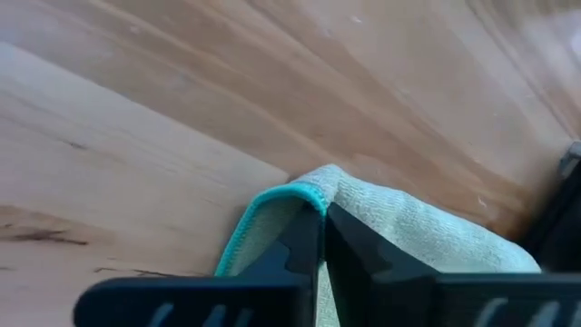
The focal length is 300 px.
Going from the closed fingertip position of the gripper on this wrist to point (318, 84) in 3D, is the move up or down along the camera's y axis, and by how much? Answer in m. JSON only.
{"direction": "up", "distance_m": 0.050}

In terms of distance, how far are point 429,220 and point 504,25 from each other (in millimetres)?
101

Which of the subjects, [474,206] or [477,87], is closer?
[477,87]

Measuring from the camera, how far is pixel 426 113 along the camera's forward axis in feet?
0.461

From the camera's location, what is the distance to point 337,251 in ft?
0.273

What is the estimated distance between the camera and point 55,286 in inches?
3.96

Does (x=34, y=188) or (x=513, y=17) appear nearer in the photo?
(x=34, y=188)

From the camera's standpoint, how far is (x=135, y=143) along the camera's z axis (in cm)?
9.6

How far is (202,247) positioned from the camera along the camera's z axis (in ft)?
0.385

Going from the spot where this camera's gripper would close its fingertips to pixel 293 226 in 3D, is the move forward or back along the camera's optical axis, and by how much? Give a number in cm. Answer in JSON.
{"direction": "back", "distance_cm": 2.5}

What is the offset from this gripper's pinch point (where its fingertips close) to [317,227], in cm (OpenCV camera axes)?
(-0.4, -0.1, -2.5)

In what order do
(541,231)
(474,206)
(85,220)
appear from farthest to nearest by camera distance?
(541,231), (474,206), (85,220)

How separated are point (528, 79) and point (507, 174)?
5.7 centimetres

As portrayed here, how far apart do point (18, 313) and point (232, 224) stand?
0.075 meters

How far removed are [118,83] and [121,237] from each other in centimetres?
5.3

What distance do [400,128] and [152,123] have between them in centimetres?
10.4

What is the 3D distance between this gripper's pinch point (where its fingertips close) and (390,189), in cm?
4.5

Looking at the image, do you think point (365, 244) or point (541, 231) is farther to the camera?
point (541, 231)

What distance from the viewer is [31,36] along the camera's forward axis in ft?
0.256

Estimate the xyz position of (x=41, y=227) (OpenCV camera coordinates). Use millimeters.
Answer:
(-81, 20, 93)

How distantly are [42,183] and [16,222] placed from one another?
0.58 inches

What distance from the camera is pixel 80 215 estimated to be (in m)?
0.096

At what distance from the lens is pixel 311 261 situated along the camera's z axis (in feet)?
0.213

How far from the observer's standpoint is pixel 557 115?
18.3 cm

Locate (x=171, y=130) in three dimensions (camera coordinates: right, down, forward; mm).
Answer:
(-41, -11, 99)

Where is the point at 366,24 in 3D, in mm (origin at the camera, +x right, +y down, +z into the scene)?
(28, -54, 114)

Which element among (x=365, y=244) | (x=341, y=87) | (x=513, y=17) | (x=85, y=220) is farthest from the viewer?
(x=513, y=17)
